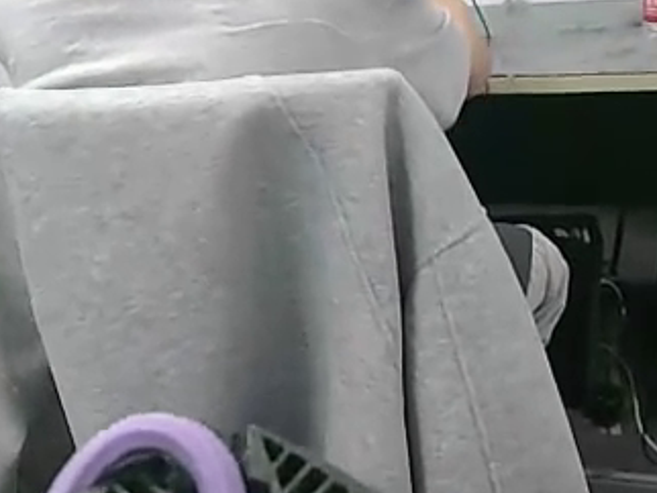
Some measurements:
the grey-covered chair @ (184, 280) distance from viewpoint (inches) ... 24
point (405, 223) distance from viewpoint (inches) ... 24
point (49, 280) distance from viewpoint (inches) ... 25
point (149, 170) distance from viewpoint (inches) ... 23
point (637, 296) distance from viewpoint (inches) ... 72
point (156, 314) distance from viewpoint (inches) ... 24
